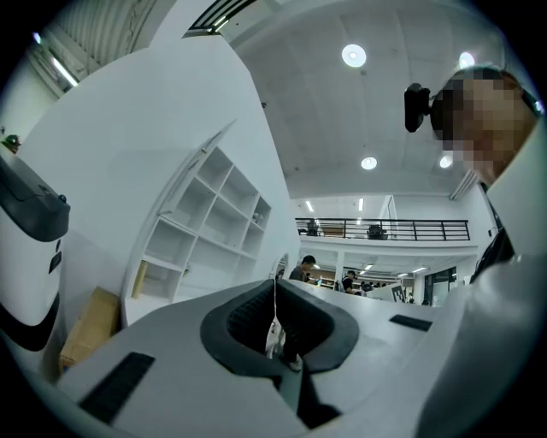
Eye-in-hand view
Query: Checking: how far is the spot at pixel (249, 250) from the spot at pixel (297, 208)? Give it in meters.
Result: Roughly 5.996 meters.
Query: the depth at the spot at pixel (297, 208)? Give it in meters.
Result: Roughly 7.102 meters.
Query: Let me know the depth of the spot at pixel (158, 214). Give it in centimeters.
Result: Roughly 58.8 centimeters.
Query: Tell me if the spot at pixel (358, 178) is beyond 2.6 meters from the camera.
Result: Yes.
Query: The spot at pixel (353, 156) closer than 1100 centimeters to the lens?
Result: Yes.
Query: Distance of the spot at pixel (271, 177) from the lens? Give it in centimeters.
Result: Roughly 204.6 centimeters.
